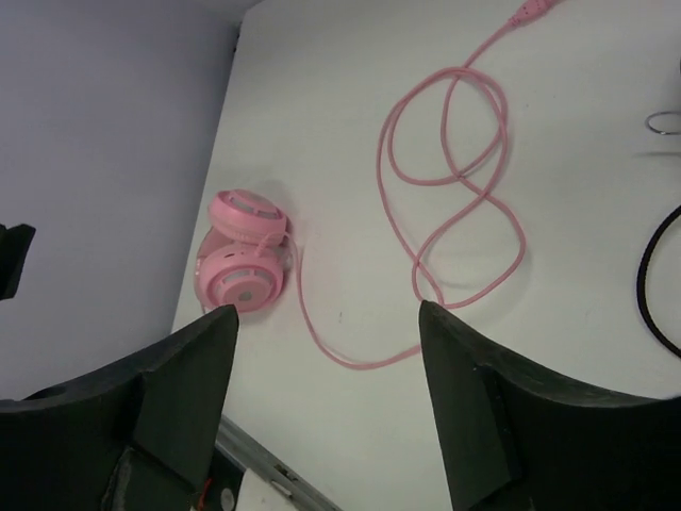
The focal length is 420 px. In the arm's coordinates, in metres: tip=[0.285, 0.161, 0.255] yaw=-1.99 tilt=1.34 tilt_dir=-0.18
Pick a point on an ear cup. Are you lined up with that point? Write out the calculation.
Ear cup: at (239, 213)
Going straight down, the gripper lands at: (564, 363)
Error right in the image ≈ -0.296 m
Error up in the image ≈ 0.192 m
Image right, in the arm's axes = (cos(yaw), sin(yaw)) = (cos(-1.99), sin(-1.99)) = (-0.407, -0.913)
Image up, in the arm's axes = (-sin(yaw), cos(yaw)) = (0.913, -0.407)
Move = error right · image right + error up · image up = -0.296 · (-0.407, -0.913) + 0.192 · (0.913, -0.407) = (0.296, 0.192) m
Goal = tip + move = (0.285, 0.161) + (0.296, 0.192) = (0.581, 0.353) m
Length of the move = √(0.296² + 0.192²) = 0.353 m
Lined up (within 0.02 m)? 0.353 ≥ 0.02, so no
